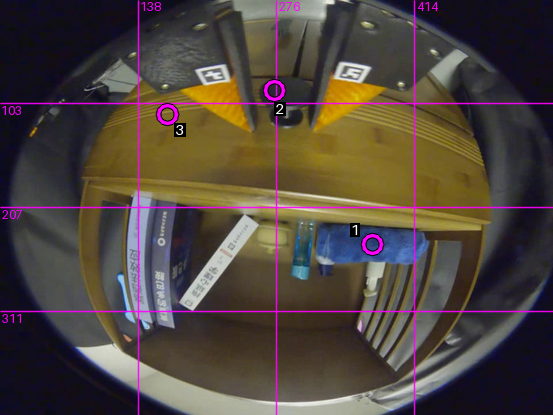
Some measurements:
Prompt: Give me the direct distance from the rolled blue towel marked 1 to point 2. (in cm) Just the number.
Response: 24.2

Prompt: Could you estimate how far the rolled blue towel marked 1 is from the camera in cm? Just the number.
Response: 23.7

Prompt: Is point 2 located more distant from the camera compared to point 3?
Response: No.

